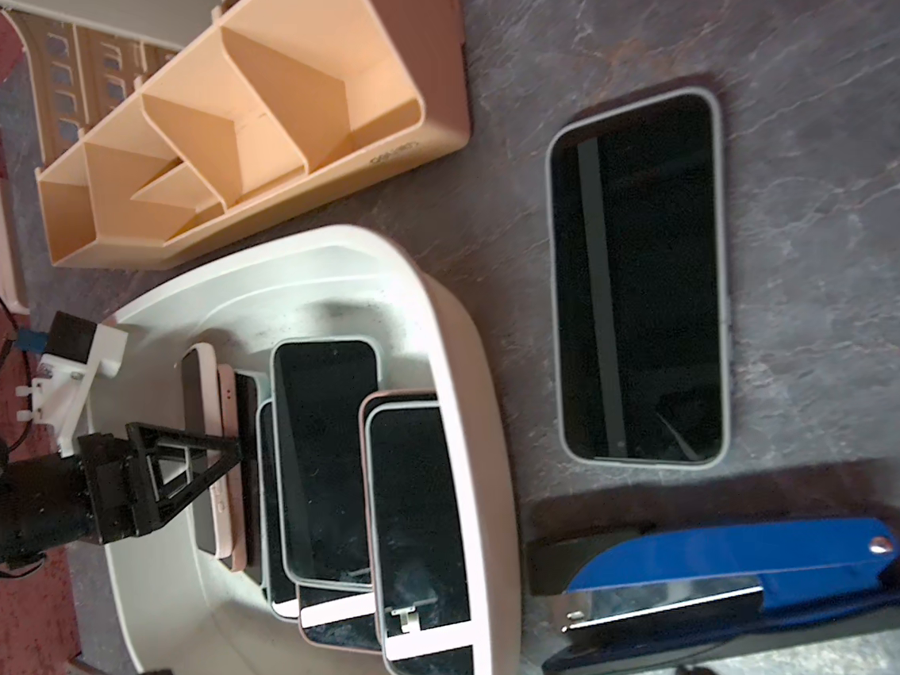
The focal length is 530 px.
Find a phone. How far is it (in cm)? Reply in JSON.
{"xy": [633, 162], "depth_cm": 23.5}
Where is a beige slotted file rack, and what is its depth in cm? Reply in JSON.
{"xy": [310, 100], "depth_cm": 30.6}
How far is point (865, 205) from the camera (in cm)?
19.8
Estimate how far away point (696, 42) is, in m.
0.23
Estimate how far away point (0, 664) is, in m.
0.70
